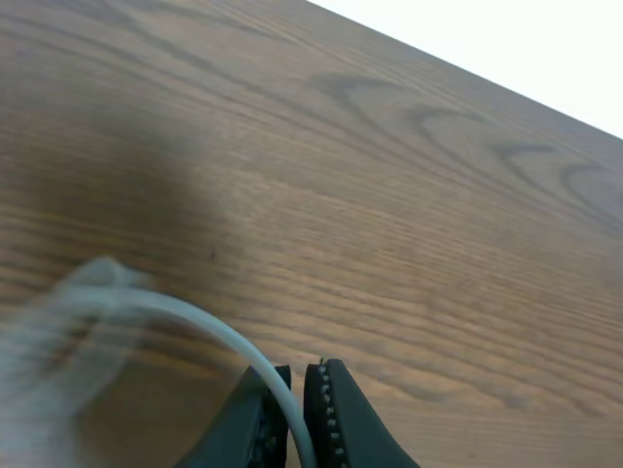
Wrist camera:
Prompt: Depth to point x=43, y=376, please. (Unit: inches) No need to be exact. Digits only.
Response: 8

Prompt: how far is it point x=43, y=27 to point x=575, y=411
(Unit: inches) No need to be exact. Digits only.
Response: 20

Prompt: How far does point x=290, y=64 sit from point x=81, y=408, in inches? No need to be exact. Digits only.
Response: 12

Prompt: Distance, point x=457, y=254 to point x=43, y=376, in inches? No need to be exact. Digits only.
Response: 12

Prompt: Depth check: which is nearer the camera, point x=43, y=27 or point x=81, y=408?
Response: point x=81, y=408

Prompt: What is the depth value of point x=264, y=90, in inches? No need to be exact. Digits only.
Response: 13

